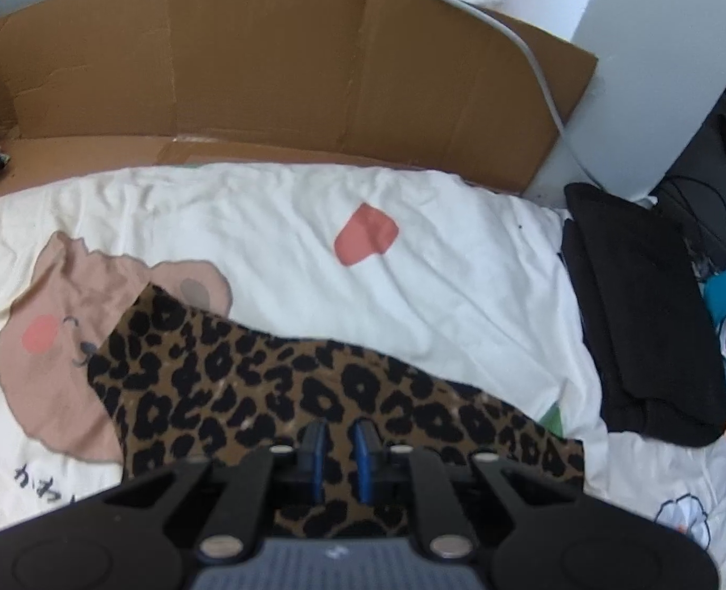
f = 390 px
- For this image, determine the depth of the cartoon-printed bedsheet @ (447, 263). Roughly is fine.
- 36 cm
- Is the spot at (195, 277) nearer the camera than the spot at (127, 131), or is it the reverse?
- the spot at (195, 277)
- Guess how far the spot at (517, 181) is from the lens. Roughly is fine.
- 45 cm
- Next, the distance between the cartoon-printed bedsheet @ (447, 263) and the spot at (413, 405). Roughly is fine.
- 17 cm
